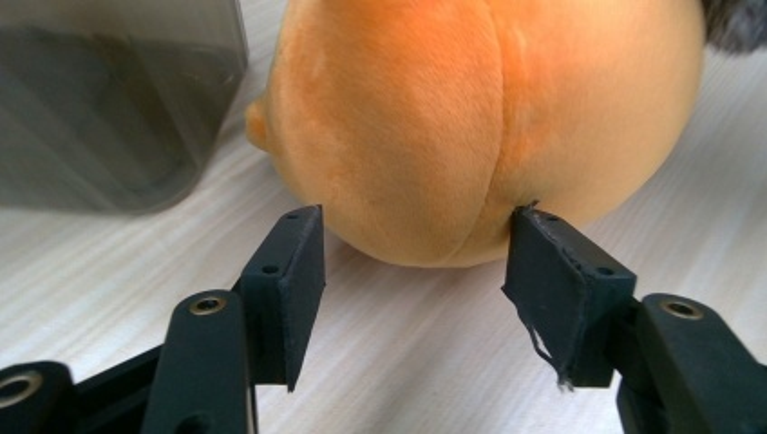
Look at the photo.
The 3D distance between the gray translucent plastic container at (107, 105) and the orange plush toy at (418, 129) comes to 10.3 centimeters.
